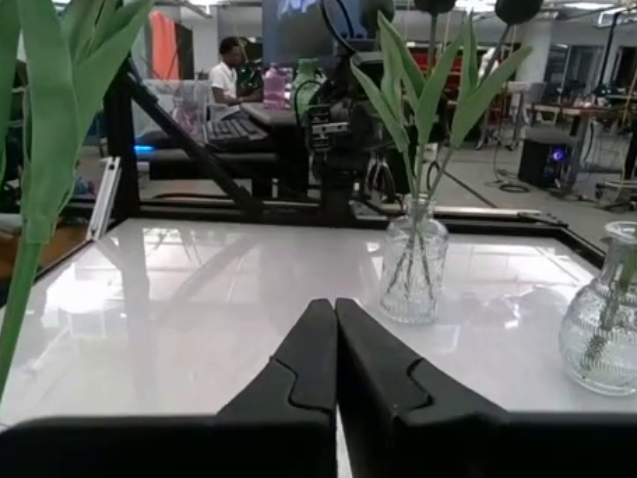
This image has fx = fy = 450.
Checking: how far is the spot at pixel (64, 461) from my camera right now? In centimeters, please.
3.5 centimeters
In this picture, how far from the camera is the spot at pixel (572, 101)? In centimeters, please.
459.6 centimeters
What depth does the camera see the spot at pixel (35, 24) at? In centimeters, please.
16.2 centimeters
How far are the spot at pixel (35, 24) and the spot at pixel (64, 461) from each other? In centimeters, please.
18.1 centimeters
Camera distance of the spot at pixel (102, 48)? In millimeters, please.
183 millimeters
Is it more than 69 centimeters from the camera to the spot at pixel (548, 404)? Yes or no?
No
